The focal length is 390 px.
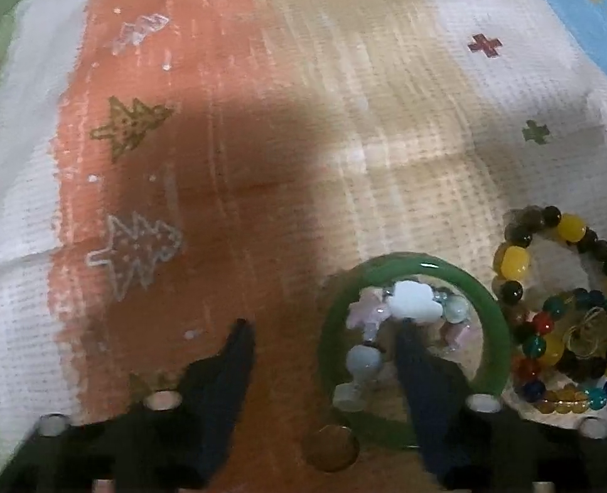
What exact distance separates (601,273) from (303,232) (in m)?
0.137

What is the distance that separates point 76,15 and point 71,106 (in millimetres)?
93

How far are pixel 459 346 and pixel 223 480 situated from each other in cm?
10.0

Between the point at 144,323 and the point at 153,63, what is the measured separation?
13.3 centimetres

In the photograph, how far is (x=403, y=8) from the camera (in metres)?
0.184

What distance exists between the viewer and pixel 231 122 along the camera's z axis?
16.4 centimetres

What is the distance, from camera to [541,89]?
16.5 cm

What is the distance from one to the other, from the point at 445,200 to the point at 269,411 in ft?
0.352

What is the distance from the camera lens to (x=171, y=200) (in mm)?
153

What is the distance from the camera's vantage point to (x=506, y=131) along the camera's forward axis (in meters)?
0.159

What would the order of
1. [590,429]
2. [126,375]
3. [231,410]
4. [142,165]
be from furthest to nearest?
[142,165] > [126,375] > [231,410] > [590,429]

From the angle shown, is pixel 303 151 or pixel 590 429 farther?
pixel 303 151

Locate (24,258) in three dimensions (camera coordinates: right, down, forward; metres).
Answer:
(-0.132, 0.007, 0.147)

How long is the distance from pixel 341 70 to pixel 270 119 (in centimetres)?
4.4

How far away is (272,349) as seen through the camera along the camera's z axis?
135 millimetres

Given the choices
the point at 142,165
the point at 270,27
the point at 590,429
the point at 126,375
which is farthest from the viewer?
the point at 270,27

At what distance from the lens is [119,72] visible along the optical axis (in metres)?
0.177

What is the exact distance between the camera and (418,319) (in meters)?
0.136

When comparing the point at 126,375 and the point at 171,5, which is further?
the point at 171,5

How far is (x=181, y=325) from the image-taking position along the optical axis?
0.138 meters

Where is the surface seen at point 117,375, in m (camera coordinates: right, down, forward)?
(-0.072, 0.050, 0.131)

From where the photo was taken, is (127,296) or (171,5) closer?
(127,296)

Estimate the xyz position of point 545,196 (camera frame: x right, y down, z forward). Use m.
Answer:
(0.109, -0.022, 0.149)
